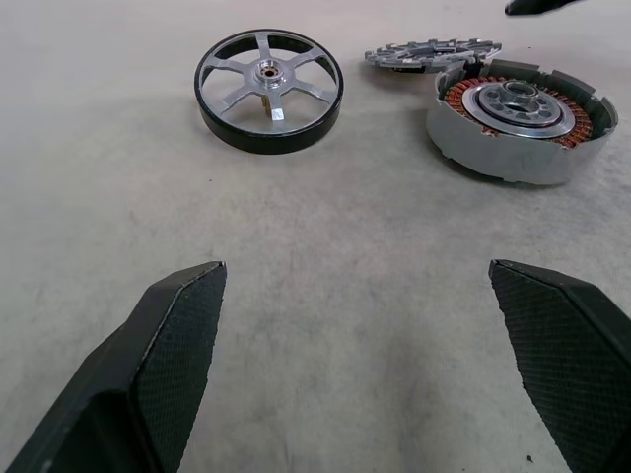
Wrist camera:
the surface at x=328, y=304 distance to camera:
14.0 centimetres.
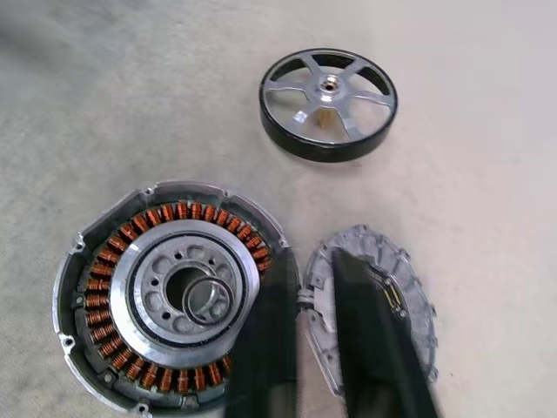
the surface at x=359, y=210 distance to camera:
19.6 centimetres.
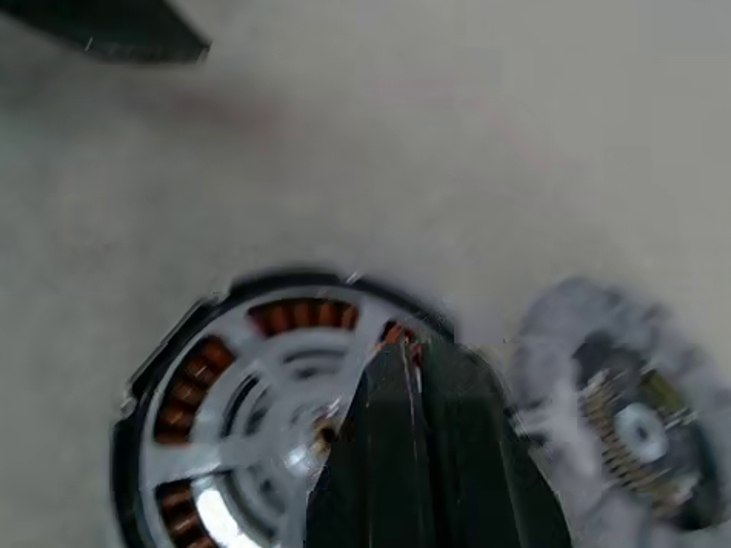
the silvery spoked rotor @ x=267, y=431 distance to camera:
12.0 centimetres.
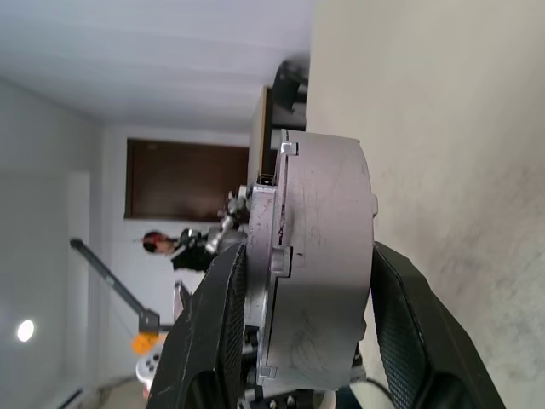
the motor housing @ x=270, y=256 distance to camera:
9.0 centimetres.
